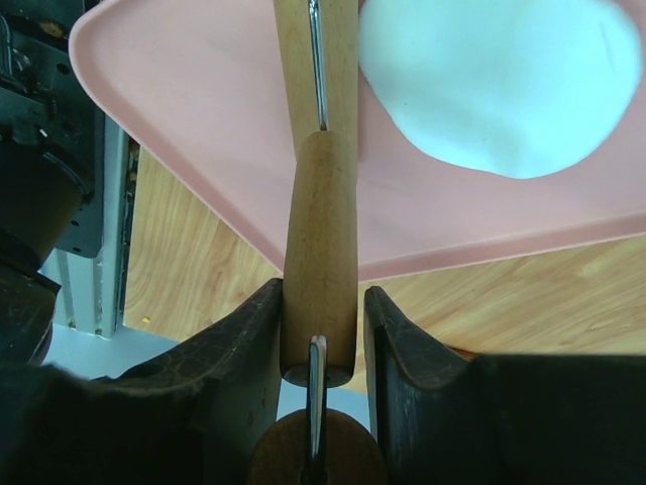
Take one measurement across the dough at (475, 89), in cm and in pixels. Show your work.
Actual size ≈ 10.8 cm
Endpoints: (372, 89), (636, 89)
Size in pixels = 636 - 372 = 264 px
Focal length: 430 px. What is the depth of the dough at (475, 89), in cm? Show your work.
Distance from the camera = focal length · actual size / size in pixels = 430 · 10.8 / 264 = 17.6 cm
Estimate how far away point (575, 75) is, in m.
0.178
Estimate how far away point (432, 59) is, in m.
0.184
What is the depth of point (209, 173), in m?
0.263
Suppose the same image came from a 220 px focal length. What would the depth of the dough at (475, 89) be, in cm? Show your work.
Distance from the camera = focal length · actual size / size in pixels = 220 · 10.8 / 264 = 9.0 cm
